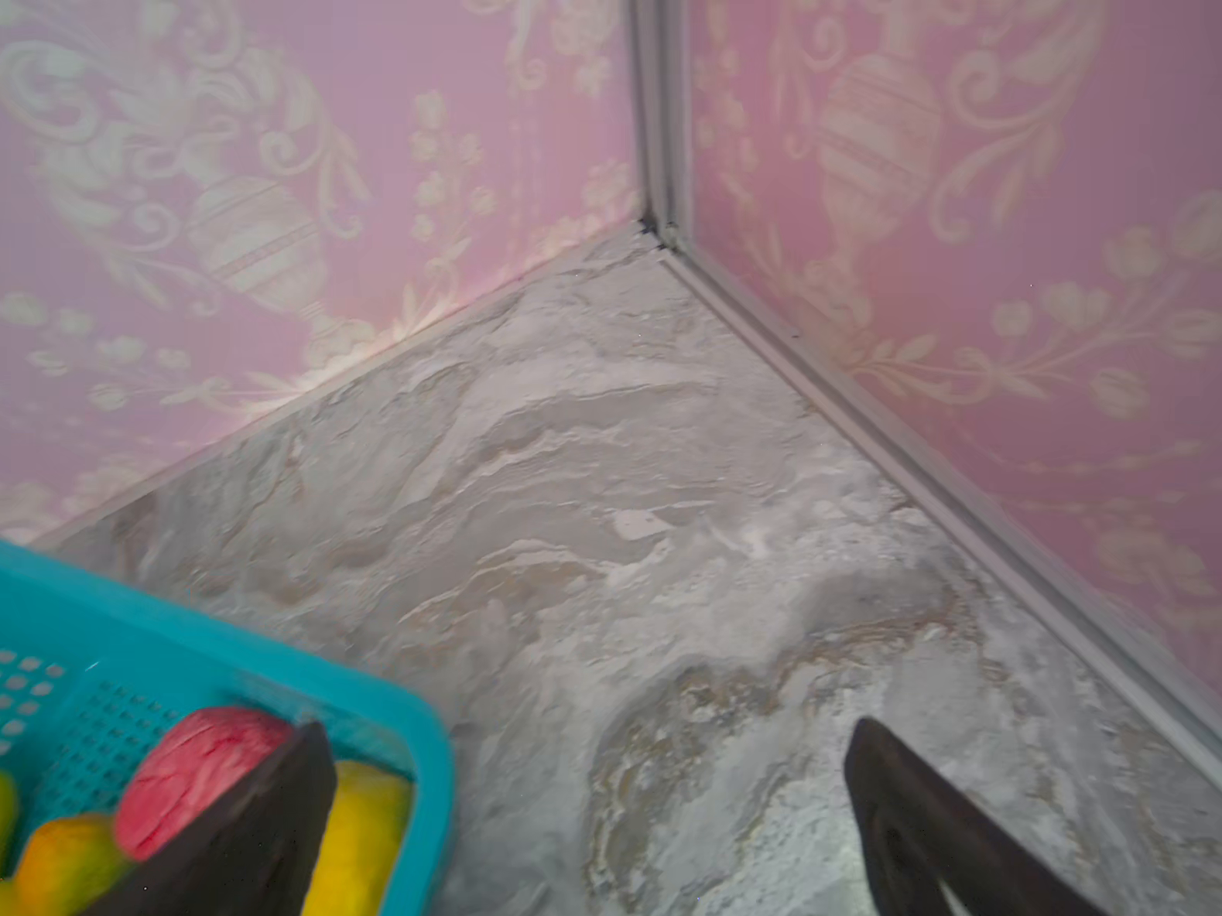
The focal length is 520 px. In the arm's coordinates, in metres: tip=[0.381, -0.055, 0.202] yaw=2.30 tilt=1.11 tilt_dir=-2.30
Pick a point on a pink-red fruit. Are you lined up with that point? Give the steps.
Pink-red fruit: pixel (192, 772)
Where the gripper would land, going straight down: (663, 814)
Error right in the picture ≈ -0.209 m
Error up in the picture ≈ 0.015 m
Picture right, in the arm's axes = (cos(yaw), sin(yaw)) = (cos(2.30), sin(2.30)) = (-0.666, 0.746)
Picture up, in the arm's axes = (-sin(yaw), cos(yaw)) = (-0.746, -0.666)
Move = error right × picture right + error up × picture up = -0.209 × (-0.666, 0.746) + 0.015 × (-0.746, -0.666) = (0.128, -0.166) m
Goal = tip + move = (0.381, -0.055) + (0.128, -0.166) = (0.509, -0.221) m
Distance to move = √(0.128² + (-0.166)²) = 0.210 m
Lined up (within 0.02 m)? 0.210 ≥ 0.02, so no
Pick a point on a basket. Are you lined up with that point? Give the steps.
Basket: pixel (159, 612)
Where the gripper would land, going straight down: (663, 814)
Error right in the picture ≈ -0.214 m
Error up in the picture ≈ 0.071 m
Picture right, in the arm's axes = (cos(yaw), sin(yaw)) = (cos(2.30), sin(2.30)) = (-0.666, 0.746)
Picture up, in the arm's axes = (-sin(yaw), cos(yaw)) = (-0.746, -0.666)
Move = error right × picture right + error up × picture up = -0.214 × (-0.666, 0.746) + 0.071 × (-0.746, -0.666) = (0.090, -0.207) m
Goal = tip + move = (0.381, -0.055) + (0.090, -0.207) = (0.471, -0.262) m
Distance to move = √(0.090² + (-0.207)²) = 0.226 m
Lined up (within 0.02 m)? 0.226 ≥ 0.02, so no
